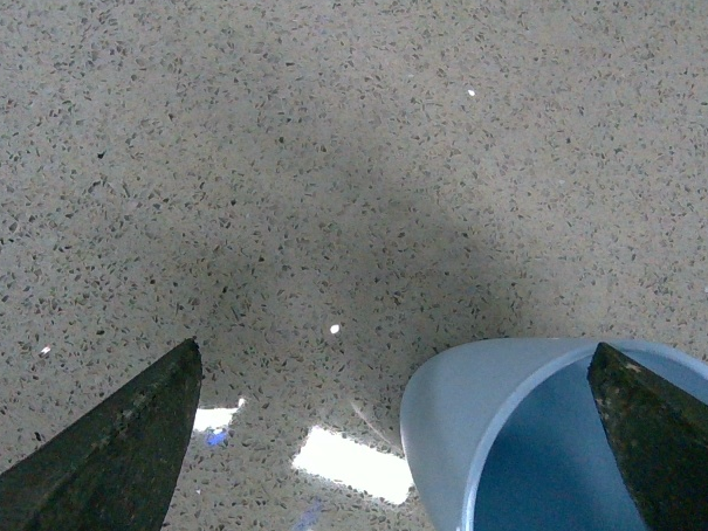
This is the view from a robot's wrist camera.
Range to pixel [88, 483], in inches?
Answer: 2.5 in.
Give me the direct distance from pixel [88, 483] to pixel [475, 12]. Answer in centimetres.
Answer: 23.9 cm.
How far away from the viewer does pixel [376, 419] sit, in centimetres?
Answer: 19.5 cm.
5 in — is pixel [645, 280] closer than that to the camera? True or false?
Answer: False.
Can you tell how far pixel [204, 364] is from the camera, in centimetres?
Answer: 18.4 cm.
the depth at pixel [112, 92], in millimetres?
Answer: 188 mm.
